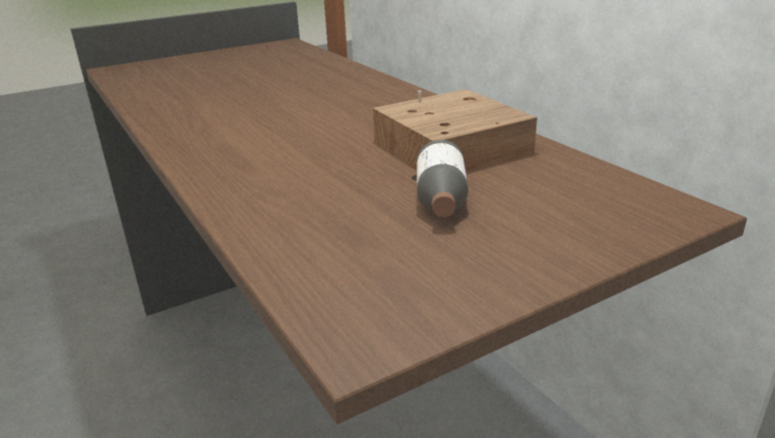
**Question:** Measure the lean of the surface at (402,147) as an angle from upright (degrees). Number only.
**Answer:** 0

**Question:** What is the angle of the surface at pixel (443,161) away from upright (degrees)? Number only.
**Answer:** 87

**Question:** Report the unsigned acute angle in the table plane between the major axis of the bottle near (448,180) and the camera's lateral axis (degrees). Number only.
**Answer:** 87

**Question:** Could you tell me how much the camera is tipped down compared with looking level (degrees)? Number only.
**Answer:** 28

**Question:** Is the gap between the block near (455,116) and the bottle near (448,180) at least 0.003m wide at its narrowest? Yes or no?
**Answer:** Yes.

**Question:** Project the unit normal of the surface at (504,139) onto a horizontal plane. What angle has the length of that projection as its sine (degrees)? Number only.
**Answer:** 90

